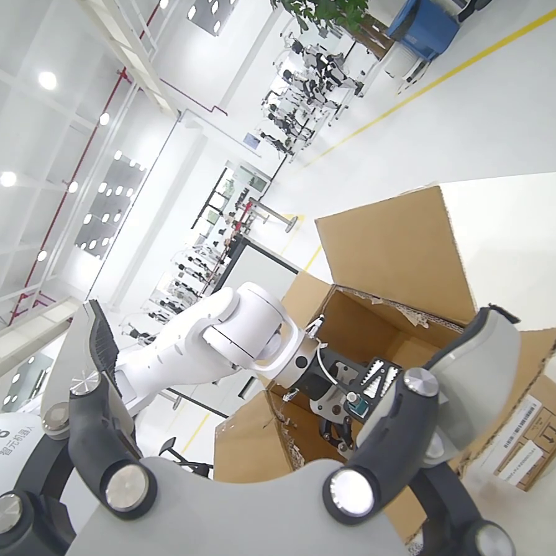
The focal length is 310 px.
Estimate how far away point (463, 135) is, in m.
1.85
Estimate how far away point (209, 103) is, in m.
4.81
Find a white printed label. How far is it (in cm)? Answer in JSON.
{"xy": [523, 419], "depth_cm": 30.4}
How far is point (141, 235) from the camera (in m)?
5.00
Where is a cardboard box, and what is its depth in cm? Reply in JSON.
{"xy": [376, 276], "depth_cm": 41.6}
